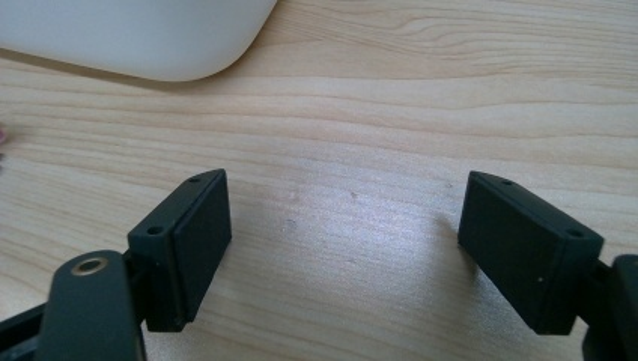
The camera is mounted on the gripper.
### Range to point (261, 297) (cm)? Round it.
From the look of it, point (261, 297) is 9 centimeters from the camera.

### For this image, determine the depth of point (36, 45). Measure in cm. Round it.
Measured from the camera, point (36, 45) is 12 centimeters away.

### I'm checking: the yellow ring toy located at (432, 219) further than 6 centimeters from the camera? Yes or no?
I can't find the yellow ring toy in this picture.

